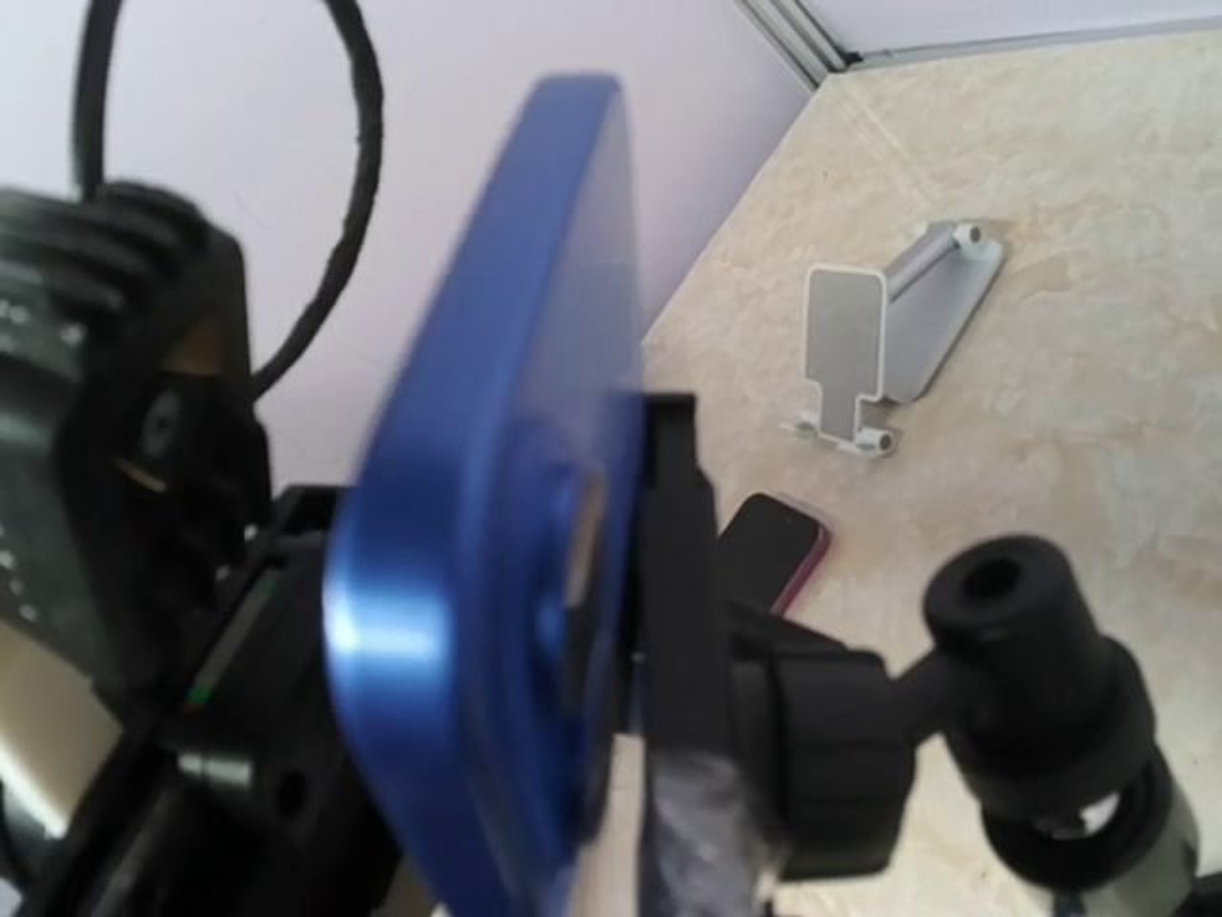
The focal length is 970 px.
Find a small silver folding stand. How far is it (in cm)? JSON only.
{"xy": [875, 304], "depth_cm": 48.5}
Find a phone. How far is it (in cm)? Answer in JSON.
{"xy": [770, 549], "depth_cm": 51.1}
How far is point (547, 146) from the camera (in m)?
0.073
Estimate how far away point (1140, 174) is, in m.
0.471
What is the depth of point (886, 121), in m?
0.681
